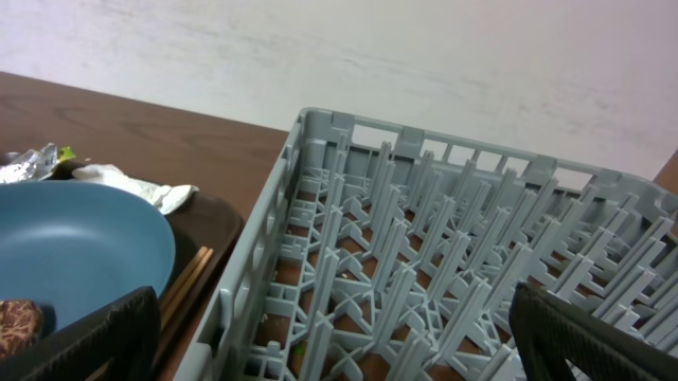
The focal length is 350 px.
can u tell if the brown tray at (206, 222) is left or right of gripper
left

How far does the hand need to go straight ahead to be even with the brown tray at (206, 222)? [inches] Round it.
10 inches

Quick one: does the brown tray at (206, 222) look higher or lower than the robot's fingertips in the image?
higher

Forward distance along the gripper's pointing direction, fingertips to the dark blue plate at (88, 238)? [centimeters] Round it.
18 centimeters

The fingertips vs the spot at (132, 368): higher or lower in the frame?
higher

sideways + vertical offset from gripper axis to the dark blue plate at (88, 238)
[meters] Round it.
left: 0.22 meters, then down: 0.09 meters

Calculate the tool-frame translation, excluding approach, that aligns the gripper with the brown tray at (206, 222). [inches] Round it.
left: 5 inches, then down: 4 inches

